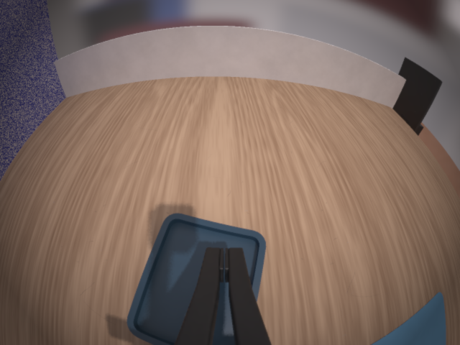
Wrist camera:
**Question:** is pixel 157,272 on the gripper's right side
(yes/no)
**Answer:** No

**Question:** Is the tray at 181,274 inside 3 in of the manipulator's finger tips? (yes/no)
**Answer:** Yes

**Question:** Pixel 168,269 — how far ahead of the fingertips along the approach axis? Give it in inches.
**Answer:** 0.5 in from the fingertips.

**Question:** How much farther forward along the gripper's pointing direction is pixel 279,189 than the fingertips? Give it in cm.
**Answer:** Around 8.5 cm forward.

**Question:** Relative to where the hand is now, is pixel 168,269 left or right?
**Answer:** Easy: left.

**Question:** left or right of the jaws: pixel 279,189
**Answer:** The answer is right.

